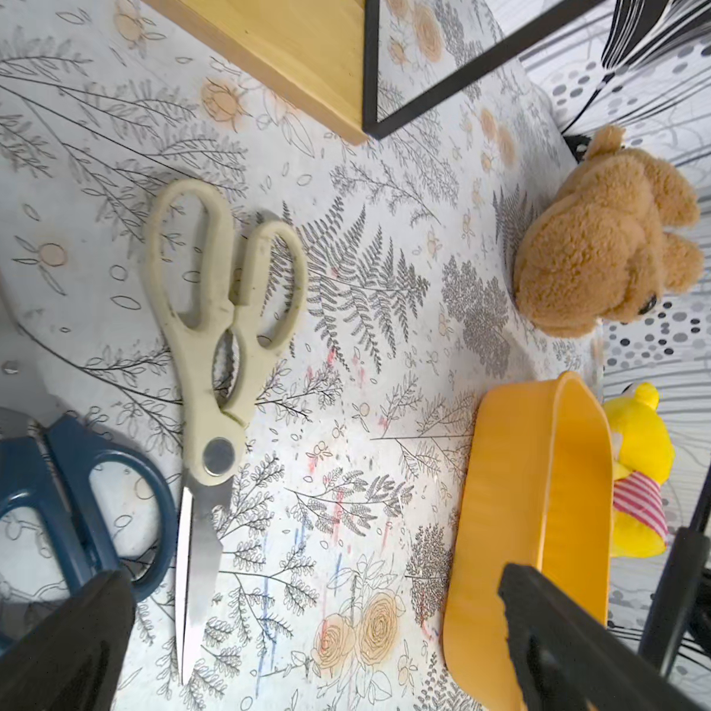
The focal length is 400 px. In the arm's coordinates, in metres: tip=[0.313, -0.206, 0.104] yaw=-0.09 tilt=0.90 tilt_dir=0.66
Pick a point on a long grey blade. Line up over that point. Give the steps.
Long grey blade: pixel (3, 349)
Spot straight below the gripper: (160, 509)
Error right in the image ≈ -0.052 m
Error up in the image ≈ 0.057 m
Image right, in the arm's axes = (cos(yaw), sin(yaw)) = (cos(-0.09), sin(-0.09)) = (0.996, -0.090)
Image up, in the arm's axes = (-sin(yaw), cos(yaw)) = (0.090, 0.996)
Move = error right × image right + error up × image up = -0.052 × (0.996, -0.090) + 0.057 × (0.090, 0.996) = (-0.047, 0.061) m
Target = tip + move = (0.313, -0.206) + (-0.047, 0.061) = (0.266, -0.145) m
Distance to move = √((-0.047)² + 0.061²) = 0.077 m
Lined up to begin with (within 0.02 m)? 0.077 ≥ 0.02, so no
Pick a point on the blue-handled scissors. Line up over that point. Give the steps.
Blue-handled scissors: pixel (22, 484)
Spot straight below the gripper: (160, 509)
Error right in the image ≈ -0.047 m
Error up in the image ≈ 0.017 m
Image right, in the arm's axes = (cos(yaw), sin(yaw)) = (cos(-0.09), sin(-0.09)) = (0.996, -0.090)
Image up, in the arm's axes = (-sin(yaw), cos(yaw)) = (0.090, 0.996)
Move = error right × image right + error up × image up = -0.047 × (0.996, -0.090) + 0.017 × (0.090, 0.996) = (-0.045, 0.021) m
Target = tip + move = (0.313, -0.206) + (-0.045, 0.021) = (0.268, -0.185) m
Distance to move = √((-0.045)² + 0.021²) = 0.050 m
Lined up to begin with (within 0.02 m)? 0.050 ≥ 0.02, so no
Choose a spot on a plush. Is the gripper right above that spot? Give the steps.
Plush: pixel (599, 260)
Spot straight below the gripper: (160, 509)
Error right in the image ≈ 0.338 m
Error up in the image ≈ 0.148 m
Image right, in the arm's axes = (cos(yaw), sin(yaw)) = (cos(-0.09), sin(-0.09)) = (0.996, -0.090)
Image up, in the arm's axes = (-sin(yaw), cos(yaw)) = (0.090, 0.996)
Move = error right × image right + error up × image up = 0.338 × (0.996, -0.090) + 0.148 × (0.090, 0.996) = (0.350, 0.117) m
Target = tip + move = (0.313, -0.206) + (0.350, 0.117) = (0.663, -0.089) m
Distance to move = √(0.350² + 0.117²) = 0.369 m
Lined up (within 0.02 m)? 0.369 ≥ 0.02, so no
